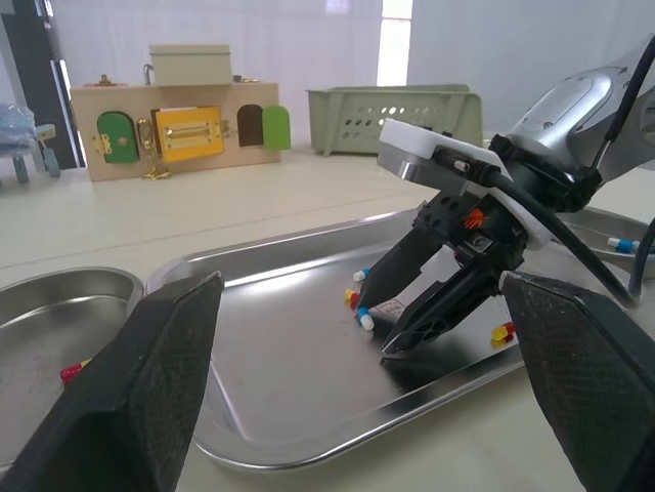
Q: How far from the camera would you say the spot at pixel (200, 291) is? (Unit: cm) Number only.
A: 8.4
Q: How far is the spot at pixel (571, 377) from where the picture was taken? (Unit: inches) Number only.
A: 2.9
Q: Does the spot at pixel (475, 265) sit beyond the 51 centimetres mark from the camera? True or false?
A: false
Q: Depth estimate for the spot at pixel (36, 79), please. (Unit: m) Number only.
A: 0.766
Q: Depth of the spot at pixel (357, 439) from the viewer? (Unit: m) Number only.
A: 0.160
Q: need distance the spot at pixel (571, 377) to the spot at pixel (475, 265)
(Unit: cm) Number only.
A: 15.3
